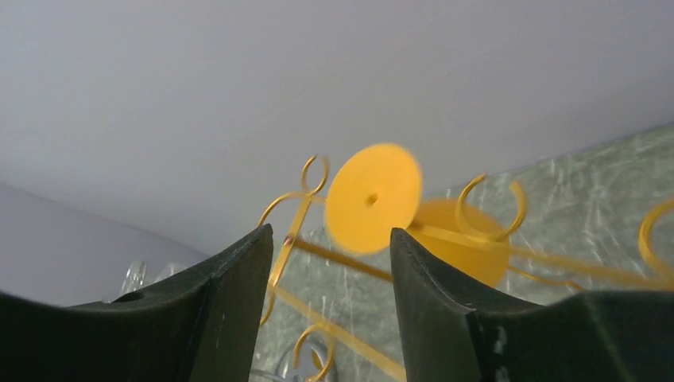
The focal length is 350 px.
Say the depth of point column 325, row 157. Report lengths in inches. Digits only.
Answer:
22.5
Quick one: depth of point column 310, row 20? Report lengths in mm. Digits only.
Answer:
360
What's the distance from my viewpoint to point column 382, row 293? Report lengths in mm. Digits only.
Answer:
599
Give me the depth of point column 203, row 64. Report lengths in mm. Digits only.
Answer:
427
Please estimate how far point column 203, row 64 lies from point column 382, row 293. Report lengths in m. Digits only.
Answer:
0.448
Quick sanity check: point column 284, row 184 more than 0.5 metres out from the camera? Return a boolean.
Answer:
true
